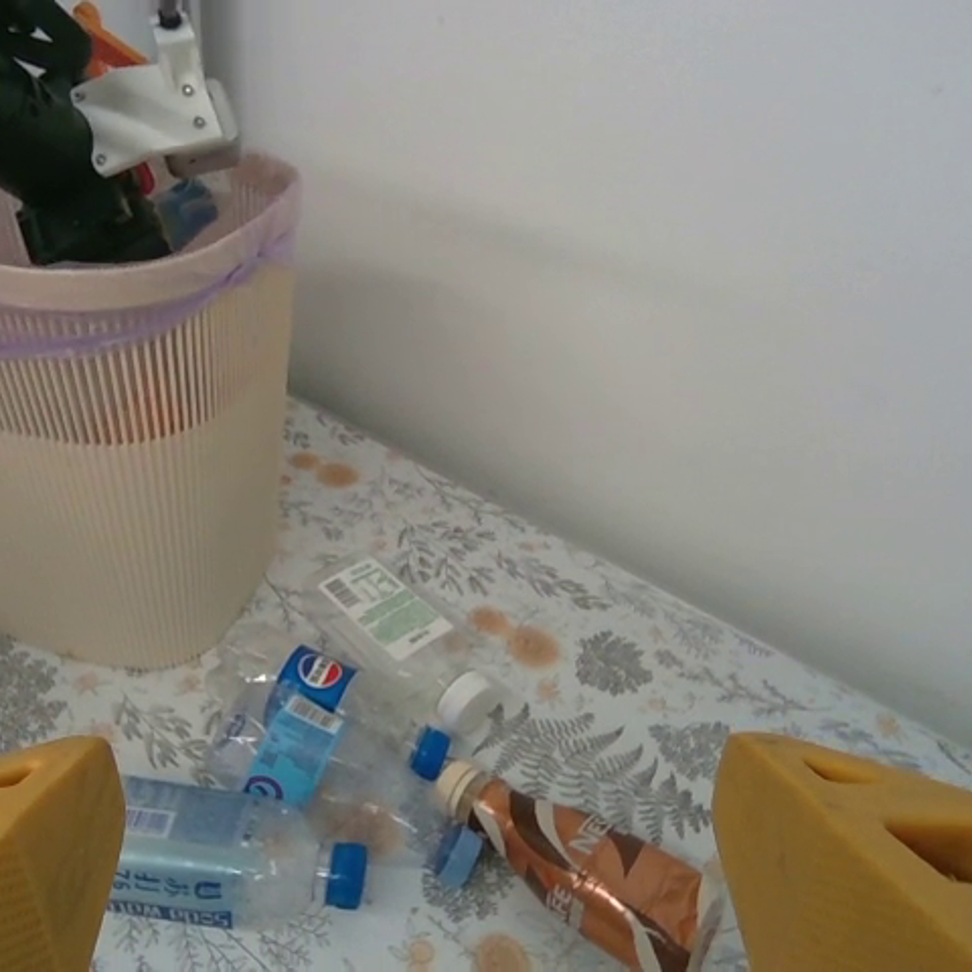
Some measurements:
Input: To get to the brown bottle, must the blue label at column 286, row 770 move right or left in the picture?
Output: Right.
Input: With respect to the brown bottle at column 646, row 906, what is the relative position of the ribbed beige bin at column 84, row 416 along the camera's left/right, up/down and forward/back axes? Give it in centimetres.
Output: 29.1 cm left / 24.6 cm up / 2.9 cm forward.
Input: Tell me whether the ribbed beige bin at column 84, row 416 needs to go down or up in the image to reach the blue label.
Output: Down.
